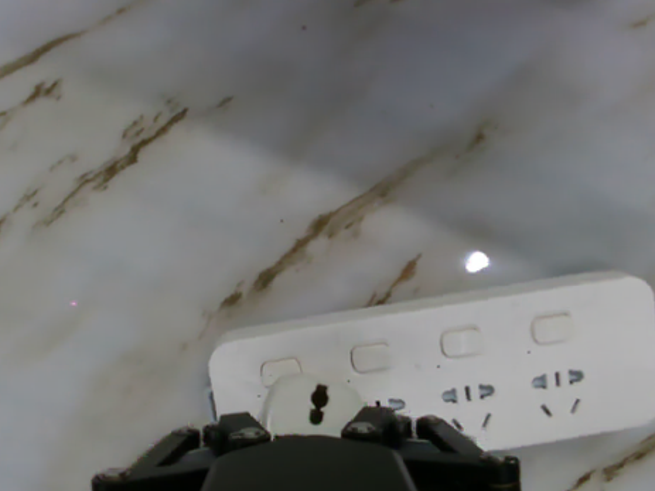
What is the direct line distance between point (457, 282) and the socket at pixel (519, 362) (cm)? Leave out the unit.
5.1

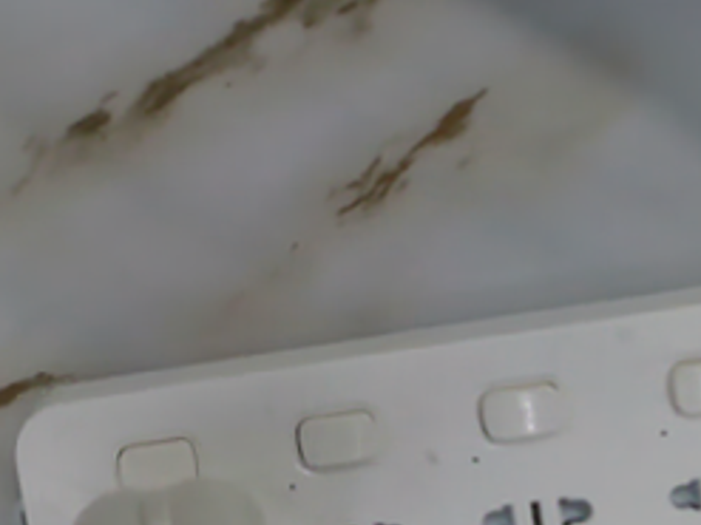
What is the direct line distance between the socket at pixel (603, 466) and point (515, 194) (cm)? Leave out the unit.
6.9

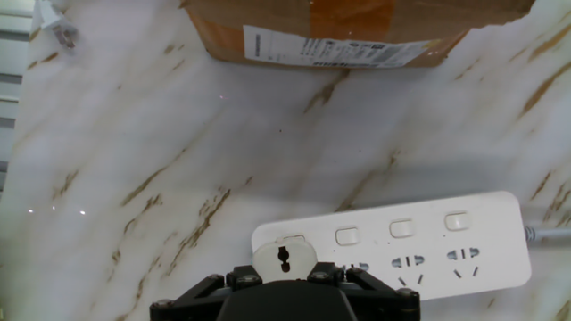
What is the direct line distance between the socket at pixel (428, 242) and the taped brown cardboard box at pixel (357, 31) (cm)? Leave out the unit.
16.7

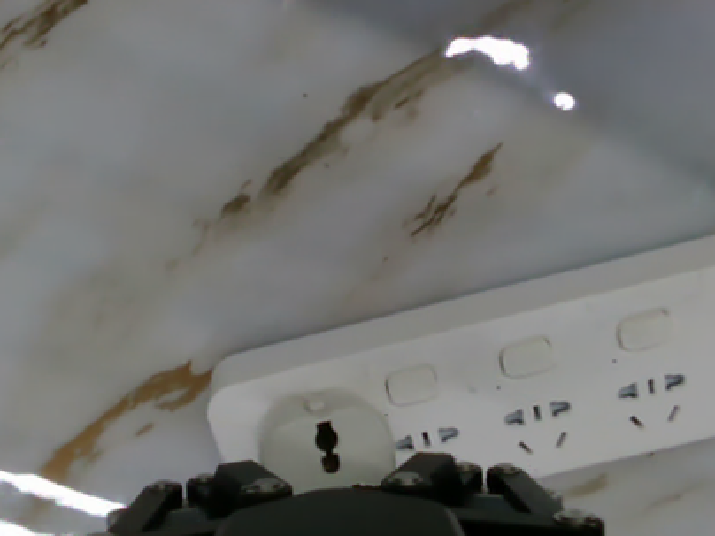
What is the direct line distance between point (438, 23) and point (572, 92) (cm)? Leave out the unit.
5.4

